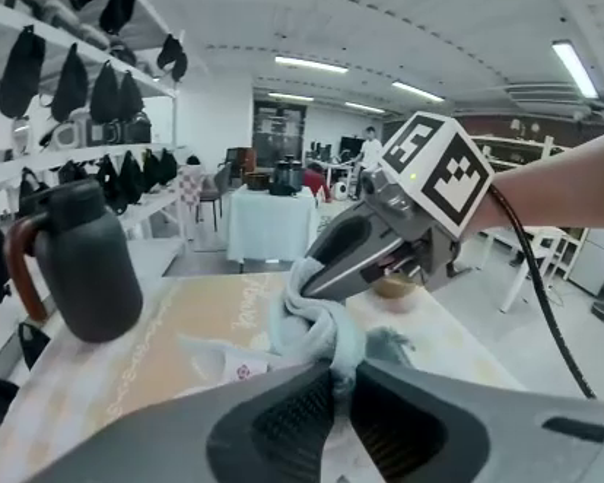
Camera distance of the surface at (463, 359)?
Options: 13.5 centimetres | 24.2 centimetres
24.2 centimetres
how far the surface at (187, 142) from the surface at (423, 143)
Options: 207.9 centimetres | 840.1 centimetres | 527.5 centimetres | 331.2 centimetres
527.5 centimetres
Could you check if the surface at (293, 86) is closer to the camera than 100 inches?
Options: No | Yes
No
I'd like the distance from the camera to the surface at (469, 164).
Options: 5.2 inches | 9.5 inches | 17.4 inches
5.2 inches
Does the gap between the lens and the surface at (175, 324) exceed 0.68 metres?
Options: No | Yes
No
